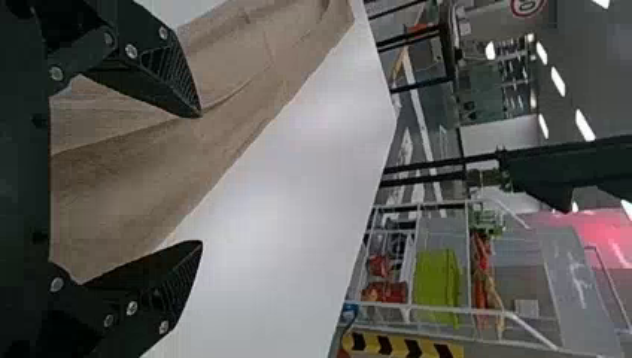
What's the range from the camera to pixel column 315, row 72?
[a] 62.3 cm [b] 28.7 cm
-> a
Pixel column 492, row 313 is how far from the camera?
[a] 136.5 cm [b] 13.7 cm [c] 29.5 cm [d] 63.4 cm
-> a
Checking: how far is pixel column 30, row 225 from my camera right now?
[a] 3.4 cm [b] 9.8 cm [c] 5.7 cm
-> b
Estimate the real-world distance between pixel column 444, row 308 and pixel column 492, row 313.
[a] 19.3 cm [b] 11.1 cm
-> a
